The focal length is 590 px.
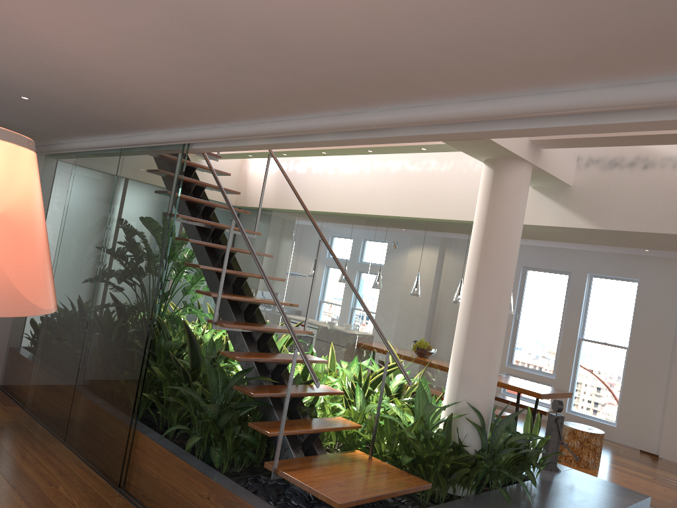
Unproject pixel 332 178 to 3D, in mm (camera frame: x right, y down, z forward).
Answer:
(-67, -805, 6233)

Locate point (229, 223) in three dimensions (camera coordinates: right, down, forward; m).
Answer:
(-1.40, -0.38, 7.48)

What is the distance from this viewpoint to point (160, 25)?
2.04 meters

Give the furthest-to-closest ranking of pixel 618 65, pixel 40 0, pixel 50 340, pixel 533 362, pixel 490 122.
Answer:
pixel 533 362, pixel 50 340, pixel 490 122, pixel 40 0, pixel 618 65

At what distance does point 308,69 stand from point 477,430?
264 cm

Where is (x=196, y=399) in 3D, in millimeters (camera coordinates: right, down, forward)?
(-883, 899, 3634)

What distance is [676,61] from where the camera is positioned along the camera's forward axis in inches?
64.2

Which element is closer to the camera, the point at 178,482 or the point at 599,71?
the point at 599,71

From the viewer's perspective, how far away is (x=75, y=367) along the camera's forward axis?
14.7 feet

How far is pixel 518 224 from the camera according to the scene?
3.91m

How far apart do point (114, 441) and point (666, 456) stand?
23.3ft

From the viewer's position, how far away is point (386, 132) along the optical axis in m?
2.70

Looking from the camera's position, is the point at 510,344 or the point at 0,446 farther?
the point at 510,344

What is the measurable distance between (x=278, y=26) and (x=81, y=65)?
4.23 ft

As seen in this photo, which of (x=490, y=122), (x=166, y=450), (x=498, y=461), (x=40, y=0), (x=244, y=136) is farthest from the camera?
(x=498, y=461)

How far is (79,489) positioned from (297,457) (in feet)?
4.76

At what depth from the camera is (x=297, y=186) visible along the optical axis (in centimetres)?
660

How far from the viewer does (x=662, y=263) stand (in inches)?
324

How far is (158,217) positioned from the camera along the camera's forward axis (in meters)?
3.94

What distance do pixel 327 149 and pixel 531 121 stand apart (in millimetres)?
3179

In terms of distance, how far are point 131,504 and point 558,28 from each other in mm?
3502

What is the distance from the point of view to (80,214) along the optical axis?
485 centimetres

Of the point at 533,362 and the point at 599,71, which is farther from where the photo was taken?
the point at 533,362
